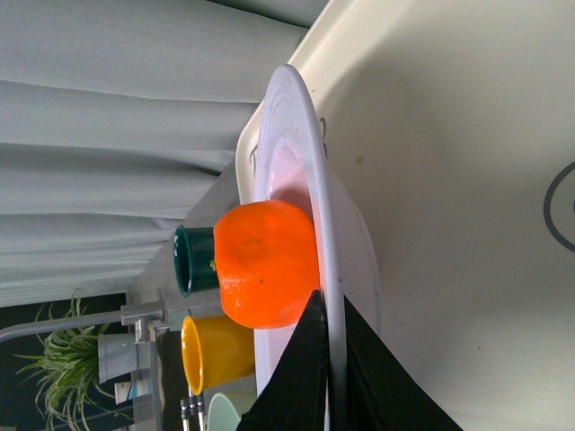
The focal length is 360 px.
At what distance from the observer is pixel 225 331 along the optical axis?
13.53 inches

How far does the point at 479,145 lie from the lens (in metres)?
0.149

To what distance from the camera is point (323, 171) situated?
8.3 centimetres

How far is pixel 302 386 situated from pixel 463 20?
6.43 inches

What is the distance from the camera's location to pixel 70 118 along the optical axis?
278 mm

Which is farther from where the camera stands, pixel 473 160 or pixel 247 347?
pixel 247 347

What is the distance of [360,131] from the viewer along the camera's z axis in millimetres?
212

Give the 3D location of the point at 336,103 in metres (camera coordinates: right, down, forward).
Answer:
(0.031, -0.076, 0.233)

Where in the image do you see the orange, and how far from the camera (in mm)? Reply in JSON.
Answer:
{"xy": [265, 264], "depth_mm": 147}

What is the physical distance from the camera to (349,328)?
0.082 m

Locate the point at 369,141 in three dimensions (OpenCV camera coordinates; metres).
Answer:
(0.047, -0.045, 0.207)

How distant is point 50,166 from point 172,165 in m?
0.132

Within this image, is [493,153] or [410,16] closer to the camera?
[493,153]

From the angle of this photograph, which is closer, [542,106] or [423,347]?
[542,106]

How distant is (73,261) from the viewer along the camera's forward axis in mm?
800

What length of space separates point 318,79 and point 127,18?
12.4 cm

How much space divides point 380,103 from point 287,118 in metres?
0.065

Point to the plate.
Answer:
(310, 171)

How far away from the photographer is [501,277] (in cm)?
14.2
